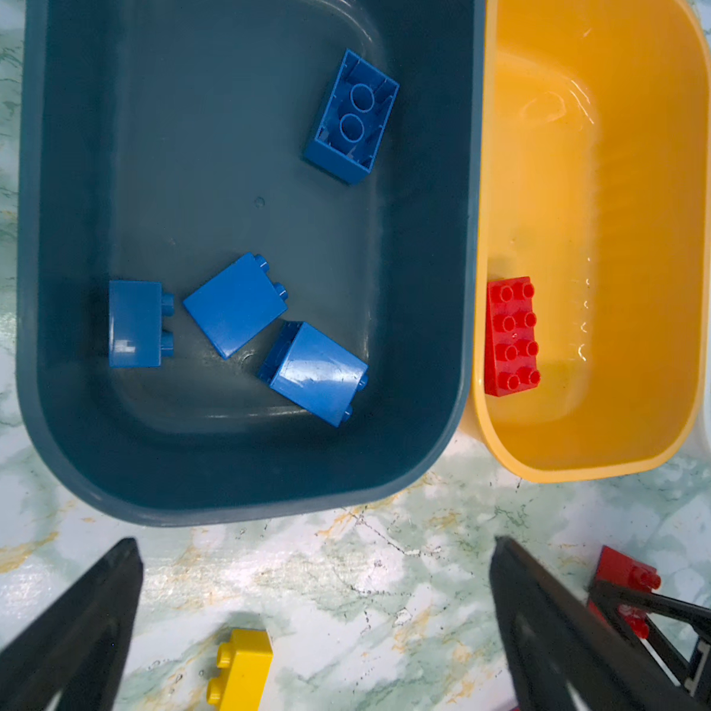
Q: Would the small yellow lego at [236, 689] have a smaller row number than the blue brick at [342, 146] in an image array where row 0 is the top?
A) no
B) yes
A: A) no
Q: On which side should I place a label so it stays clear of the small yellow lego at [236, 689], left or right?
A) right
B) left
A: A) right
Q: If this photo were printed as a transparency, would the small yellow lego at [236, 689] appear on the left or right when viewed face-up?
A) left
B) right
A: A) left
